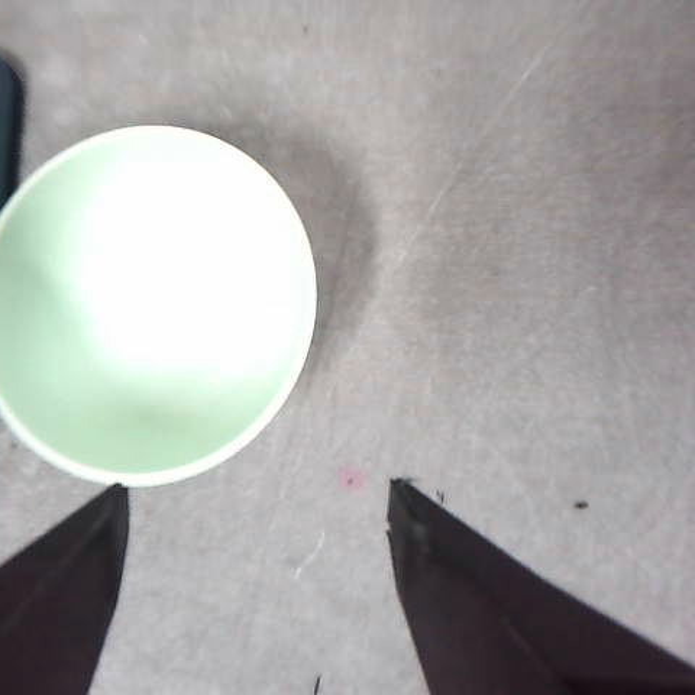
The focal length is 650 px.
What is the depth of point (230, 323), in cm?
29.8
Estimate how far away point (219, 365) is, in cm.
29.7
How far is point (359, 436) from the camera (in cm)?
28.1
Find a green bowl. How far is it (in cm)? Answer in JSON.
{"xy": [145, 297], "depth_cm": 30.8}
